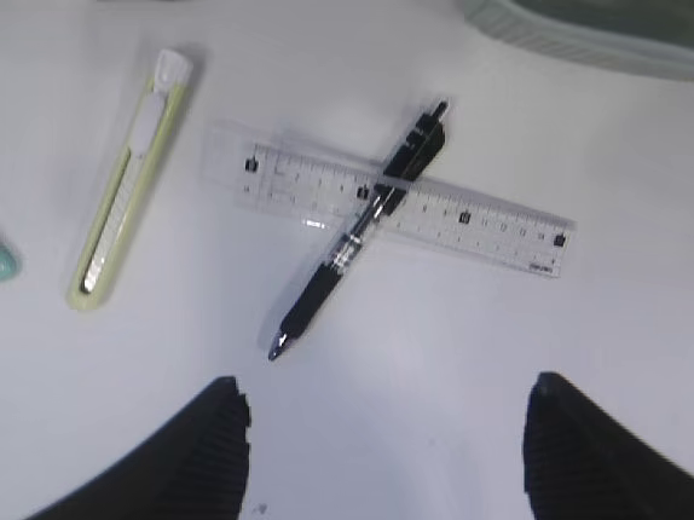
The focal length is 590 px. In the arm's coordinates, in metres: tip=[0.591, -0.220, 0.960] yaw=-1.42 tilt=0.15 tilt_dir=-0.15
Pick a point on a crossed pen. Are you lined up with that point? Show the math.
Crossed pen: at (353, 236)
Going straight down, the gripper lands at: (361, 226)
Gap right in the image ≈ -0.004 m
Gap up in the image ≈ -0.004 m
Image right, in the arm's axes = (cos(yaw), sin(yaw)) = (cos(-1.42), sin(-1.42)) = (0.150, -0.989)
Image up, in the arm's axes = (-sin(yaw), cos(yaw)) = (0.989, 0.150)
Move = gap right × image right + gap up × image up = -0.004 × (0.150, -0.989) + (-0.004) × (0.989, 0.150) = (-0.005, 0.003) m
New position = tip + move = (0.591, -0.220) + (-0.005, 0.003) = (0.586, -0.217) m
Distance to move = √((-0.005)² + 0.003²) = 0.006 m
Lined up (within 0.02 m)? 0.006 < 0.02, so yes
